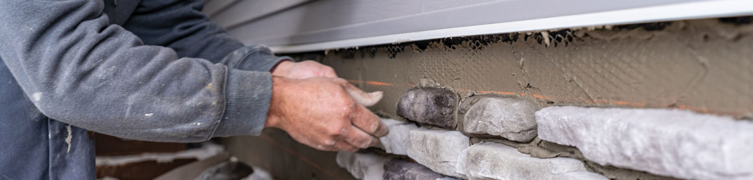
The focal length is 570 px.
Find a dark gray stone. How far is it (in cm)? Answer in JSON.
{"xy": [429, 106], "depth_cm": 103.5}
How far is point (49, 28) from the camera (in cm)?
81.9
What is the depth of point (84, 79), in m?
0.828
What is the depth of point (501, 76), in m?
0.880
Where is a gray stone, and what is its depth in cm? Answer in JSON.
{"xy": [498, 117], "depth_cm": 85.1}
